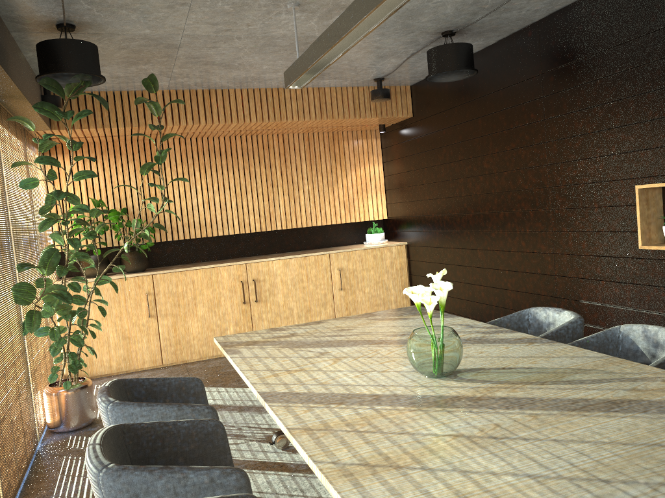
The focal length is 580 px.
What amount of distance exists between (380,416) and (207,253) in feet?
21.0

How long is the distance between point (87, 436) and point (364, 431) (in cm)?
386

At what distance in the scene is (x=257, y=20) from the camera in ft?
15.9

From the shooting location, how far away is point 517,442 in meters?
2.12

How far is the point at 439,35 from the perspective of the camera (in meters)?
5.77

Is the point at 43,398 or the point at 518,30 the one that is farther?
the point at 518,30

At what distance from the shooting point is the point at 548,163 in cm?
564

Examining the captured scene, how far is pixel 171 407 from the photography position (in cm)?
314

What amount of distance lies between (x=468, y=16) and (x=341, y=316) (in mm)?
4563

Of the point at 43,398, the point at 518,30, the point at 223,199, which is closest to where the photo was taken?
the point at 43,398

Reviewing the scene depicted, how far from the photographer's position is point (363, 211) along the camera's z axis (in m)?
9.15

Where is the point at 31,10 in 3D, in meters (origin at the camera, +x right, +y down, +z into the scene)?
(-2.18, -1.73, 4.17)

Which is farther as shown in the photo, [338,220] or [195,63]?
[338,220]

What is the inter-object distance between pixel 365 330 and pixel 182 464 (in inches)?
71.7

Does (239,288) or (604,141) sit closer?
(604,141)

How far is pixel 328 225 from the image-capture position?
9.15 m

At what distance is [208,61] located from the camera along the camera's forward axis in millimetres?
5922

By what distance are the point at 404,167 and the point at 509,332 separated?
5002 mm

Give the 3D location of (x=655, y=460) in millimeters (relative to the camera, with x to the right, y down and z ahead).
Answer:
(1059, 693, 1888)

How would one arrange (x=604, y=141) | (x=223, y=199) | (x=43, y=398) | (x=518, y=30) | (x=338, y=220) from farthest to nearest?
1. (x=338, y=220)
2. (x=223, y=199)
3. (x=518, y=30)
4. (x=43, y=398)
5. (x=604, y=141)

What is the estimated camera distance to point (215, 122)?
720cm

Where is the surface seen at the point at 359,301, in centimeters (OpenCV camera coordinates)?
(40, 77, 849)

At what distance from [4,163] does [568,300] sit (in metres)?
5.34
